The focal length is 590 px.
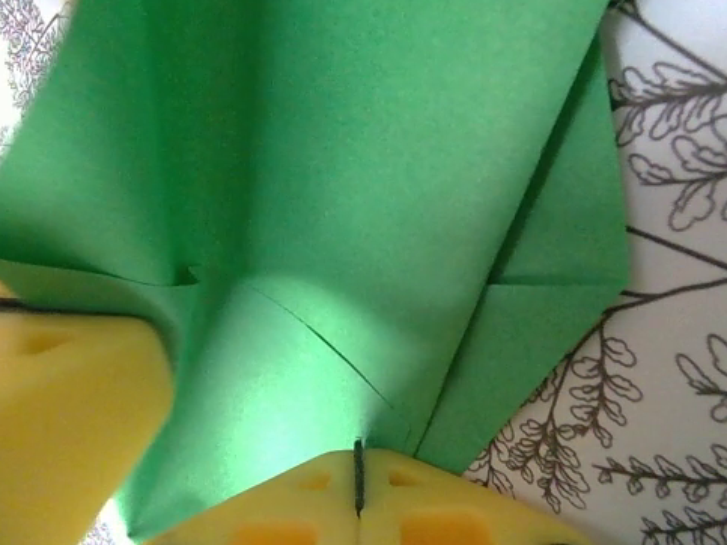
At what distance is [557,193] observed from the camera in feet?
0.20

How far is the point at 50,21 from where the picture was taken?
0.522 feet

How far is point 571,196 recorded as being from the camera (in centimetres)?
6.1

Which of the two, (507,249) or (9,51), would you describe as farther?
(9,51)

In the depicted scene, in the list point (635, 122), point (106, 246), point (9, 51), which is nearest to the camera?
point (635, 122)

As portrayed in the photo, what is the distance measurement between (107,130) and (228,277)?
0.109ft

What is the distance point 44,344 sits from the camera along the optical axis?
0.233 feet

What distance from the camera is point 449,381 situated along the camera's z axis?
7.9cm

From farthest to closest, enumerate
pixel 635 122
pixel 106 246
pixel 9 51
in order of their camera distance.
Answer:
pixel 9 51, pixel 106 246, pixel 635 122

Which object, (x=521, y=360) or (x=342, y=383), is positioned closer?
(x=521, y=360)

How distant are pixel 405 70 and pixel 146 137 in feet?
0.11

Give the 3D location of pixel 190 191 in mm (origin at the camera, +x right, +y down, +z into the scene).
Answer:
(-25, -12, 84)

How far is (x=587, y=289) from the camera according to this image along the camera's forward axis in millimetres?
62

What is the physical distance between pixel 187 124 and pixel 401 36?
0.03 metres

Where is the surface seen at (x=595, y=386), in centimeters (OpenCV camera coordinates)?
(2.5, 1.2, 6.5)

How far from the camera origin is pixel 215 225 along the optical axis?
89 mm

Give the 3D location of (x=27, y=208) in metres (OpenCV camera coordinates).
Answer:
(-0.043, -0.008, 0.074)

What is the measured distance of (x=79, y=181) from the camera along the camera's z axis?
0.234ft

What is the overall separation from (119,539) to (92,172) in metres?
0.19

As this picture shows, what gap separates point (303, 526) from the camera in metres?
0.07

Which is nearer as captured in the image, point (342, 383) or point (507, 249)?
point (507, 249)

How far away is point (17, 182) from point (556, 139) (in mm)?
64
